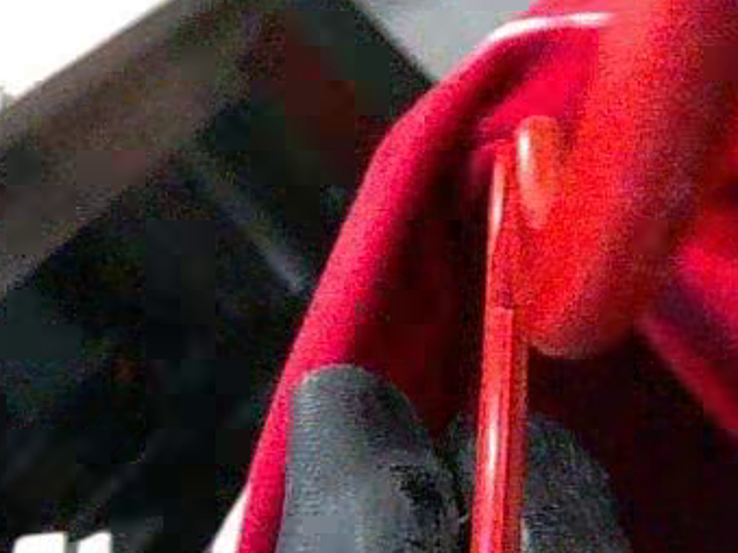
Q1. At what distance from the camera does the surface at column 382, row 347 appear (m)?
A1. 0.106 m.

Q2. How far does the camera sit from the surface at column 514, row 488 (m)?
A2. 0.069 m.

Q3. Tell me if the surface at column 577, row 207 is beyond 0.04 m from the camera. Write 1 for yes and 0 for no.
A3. 1

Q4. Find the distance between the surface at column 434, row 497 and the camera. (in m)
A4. 0.068 m.

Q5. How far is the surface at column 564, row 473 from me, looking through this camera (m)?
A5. 0.075 m.

